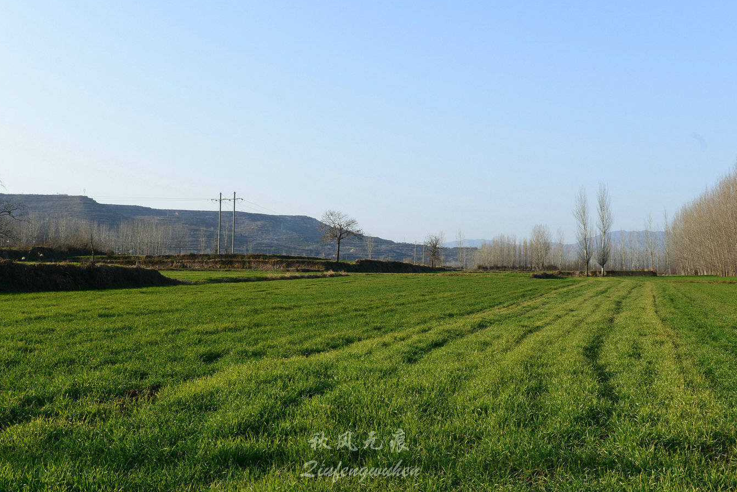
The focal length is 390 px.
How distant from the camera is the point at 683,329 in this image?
1224 cm

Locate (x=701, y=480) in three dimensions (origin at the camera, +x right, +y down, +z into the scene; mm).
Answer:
(2920, 2065, 3461)

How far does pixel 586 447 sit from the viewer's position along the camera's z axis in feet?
13.4

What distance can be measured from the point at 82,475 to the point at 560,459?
4.30 metres

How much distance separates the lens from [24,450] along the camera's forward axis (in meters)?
3.67

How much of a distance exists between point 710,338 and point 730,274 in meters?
88.2

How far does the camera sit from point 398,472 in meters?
3.52

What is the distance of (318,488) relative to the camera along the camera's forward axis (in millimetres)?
3132

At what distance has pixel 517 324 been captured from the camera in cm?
1279

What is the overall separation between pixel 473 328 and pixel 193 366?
315 inches

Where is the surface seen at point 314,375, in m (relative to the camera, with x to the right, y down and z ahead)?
(-0.91, 2.16, 6.46)

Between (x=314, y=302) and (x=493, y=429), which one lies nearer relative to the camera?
(x=493, y=429)

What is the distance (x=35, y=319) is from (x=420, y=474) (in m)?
12.7

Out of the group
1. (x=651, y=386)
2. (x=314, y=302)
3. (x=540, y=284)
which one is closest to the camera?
(x=651, y=386)

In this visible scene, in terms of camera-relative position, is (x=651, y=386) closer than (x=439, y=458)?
No

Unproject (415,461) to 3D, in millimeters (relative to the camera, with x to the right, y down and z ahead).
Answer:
(441, 2056, 3695)

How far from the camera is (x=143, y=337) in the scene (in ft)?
30.0

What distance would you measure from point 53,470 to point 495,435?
417 centimetres

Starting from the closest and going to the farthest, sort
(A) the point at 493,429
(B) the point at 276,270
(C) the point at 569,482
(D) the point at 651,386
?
(C) the point at 569,482 → (A) the point at 493,429 → (D) the point at 651,386 → (B) the point at 276,270

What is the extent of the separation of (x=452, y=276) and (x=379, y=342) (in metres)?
40.3

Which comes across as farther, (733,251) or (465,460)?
(733,251)

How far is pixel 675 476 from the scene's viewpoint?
11.4 ft

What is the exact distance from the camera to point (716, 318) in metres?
15.1
